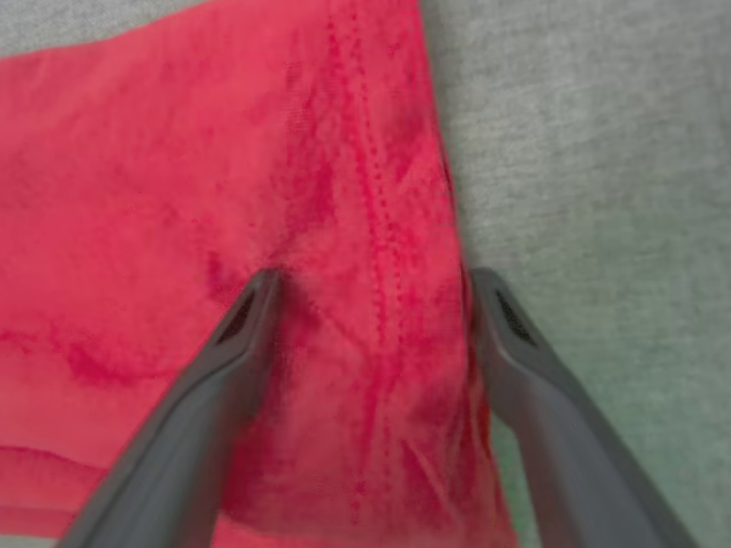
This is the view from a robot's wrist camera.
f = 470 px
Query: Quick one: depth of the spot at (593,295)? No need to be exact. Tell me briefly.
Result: The spot at (593,295) has a depth from the camera of 4 in.
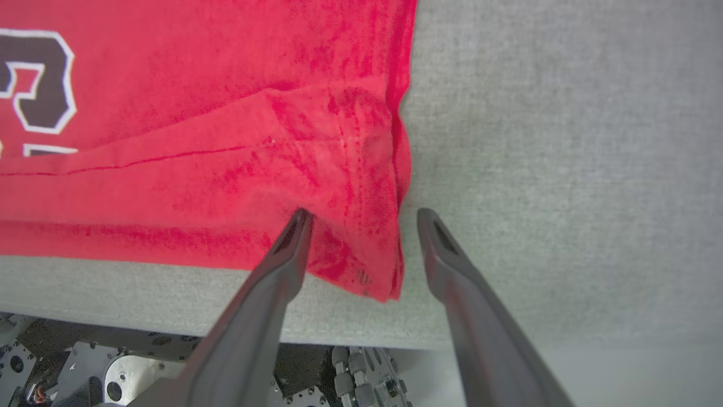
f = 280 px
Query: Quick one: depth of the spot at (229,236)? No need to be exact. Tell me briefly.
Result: The spot at (229,236) has a depth from the camera of 5 in.
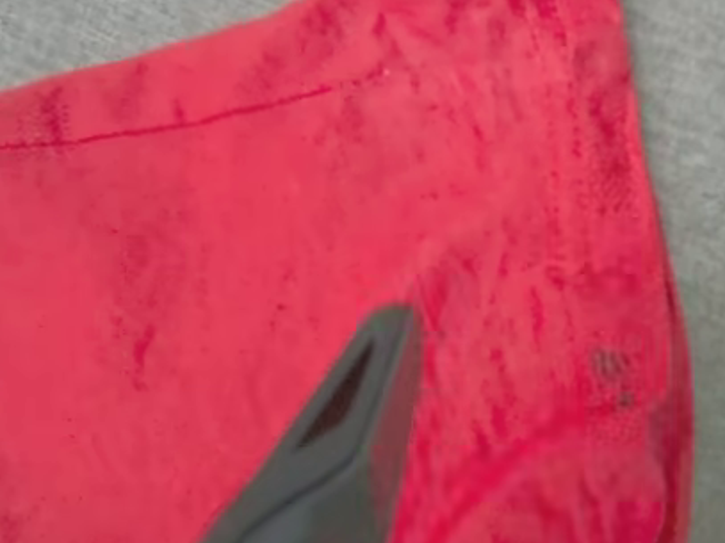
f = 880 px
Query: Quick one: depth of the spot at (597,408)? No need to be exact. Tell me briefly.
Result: The spot at (597,408) has a depth from the camera of 6 in.
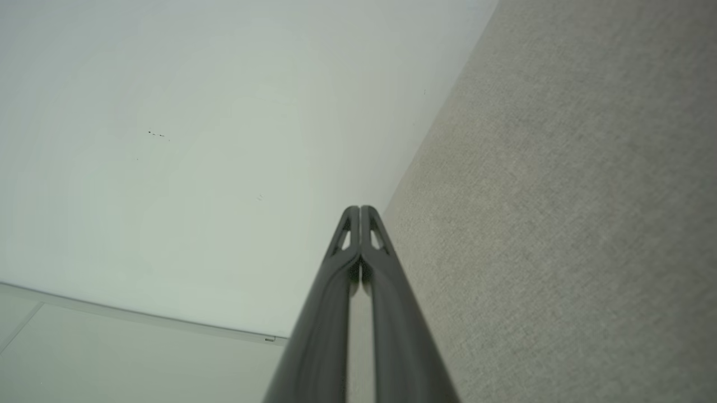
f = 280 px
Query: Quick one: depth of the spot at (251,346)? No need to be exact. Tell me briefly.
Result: The spot at (251,346) has a depth from the camera of 43 in.
